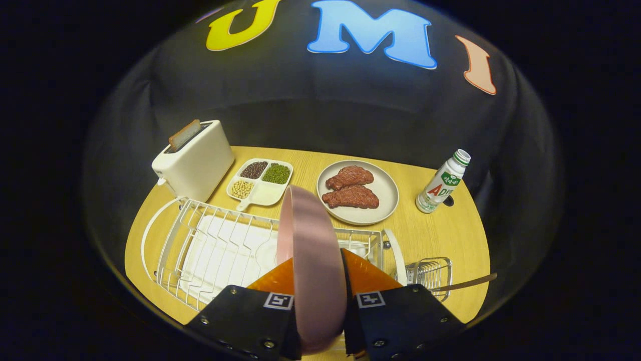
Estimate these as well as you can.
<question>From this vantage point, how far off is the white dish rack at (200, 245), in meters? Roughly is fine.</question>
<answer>0.25 meters</answer>
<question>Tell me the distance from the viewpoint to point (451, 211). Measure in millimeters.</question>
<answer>356 millimeters</answer>
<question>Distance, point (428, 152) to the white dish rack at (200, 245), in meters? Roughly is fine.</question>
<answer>0.72 meters</answer>
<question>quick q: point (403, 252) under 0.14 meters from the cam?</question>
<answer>no</answer>
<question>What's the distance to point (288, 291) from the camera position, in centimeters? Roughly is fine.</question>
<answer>7 centimeters</answer>
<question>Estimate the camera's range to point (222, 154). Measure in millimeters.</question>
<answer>384 millimeters</answer>
